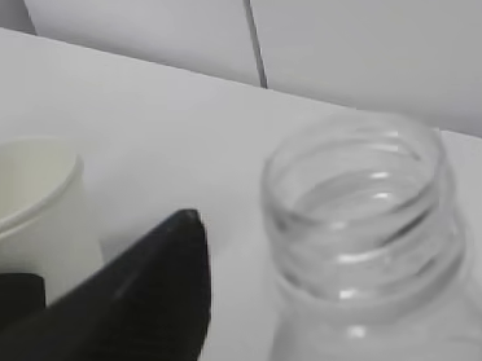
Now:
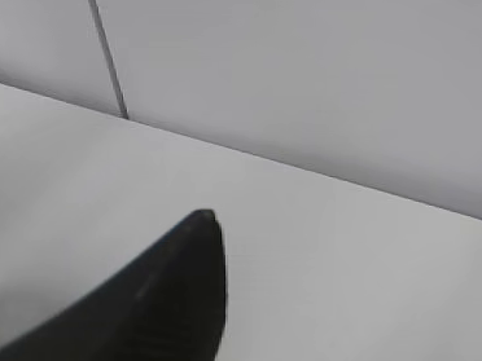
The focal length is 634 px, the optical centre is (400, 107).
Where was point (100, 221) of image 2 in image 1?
[231, 174]
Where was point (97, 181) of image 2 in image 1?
[232, 139]
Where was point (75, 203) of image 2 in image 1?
[208, 158]
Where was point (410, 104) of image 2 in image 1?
out of view
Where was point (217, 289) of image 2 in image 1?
on the gripper
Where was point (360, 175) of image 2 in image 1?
out of view
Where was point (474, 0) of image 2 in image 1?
out of view
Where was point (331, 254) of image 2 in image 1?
out of view
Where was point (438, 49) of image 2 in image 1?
out of view
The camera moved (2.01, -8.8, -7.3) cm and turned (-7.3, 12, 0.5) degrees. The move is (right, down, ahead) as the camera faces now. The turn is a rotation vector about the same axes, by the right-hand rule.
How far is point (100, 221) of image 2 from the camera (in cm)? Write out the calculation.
Same point in image 1: (231, 174)
Lens distortion: small
With the camera's turn undone = (231, 174) rotated by (7.3, -12, -0.5) degrees = (80, 97)
Disparity in y = 97 − 221 = -124 px
Pixels from centre = 97 − 107 = -10 px
Depth = (focal length × move down − pixels from centre × move ahead) ÷ disparity = (634 × (-8.8) − (-10) × (-7.3)) ÷ (-124) = (-5579.2 − 73) ÷ (-124) = -5652.2 ÷ (-124) = 45.6 cm
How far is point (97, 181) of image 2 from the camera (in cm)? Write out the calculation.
Same point in image 1: (232, 139)
Lens distortion: small
With the camera's turn undone = (232, 139) rotated by (7.3, -12, -0.5) degrees = (79, 59)
Disparity in y = 59 − 181 = -122 px
Pixels from centre = 59 − 107 = -48 px
Depth = (focal length × move down − pixels from centre × move ahead) ÷ disparity = (634 × (-8.8) − (-48) × (-7.3)) ÷ (-122) = (-5579.2 − 350.4) ÷ (-122) = -5929.6 ÷ (-122) = 48.6 cm
